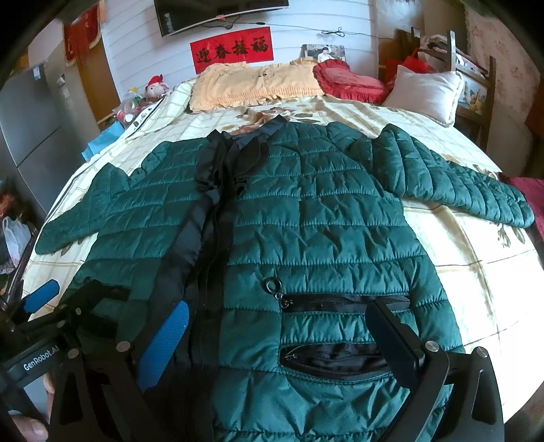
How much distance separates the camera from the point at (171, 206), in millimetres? Approximately 252 millimeters.
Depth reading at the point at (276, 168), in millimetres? Maybe 289 millimeters.
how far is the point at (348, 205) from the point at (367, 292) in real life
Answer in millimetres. The distance is about 102 millimeters.
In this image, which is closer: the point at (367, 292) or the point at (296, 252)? Closer: the point at (367, 292)
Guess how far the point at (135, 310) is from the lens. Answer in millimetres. The camera is 158 millimeters from the point at (135, 310).
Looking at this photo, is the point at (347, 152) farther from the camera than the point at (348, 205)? yes
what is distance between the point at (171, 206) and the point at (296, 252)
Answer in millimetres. Somewhere around 178 millimeters.
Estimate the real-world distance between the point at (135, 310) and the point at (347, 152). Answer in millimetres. About 336 millimeters, straight-line.
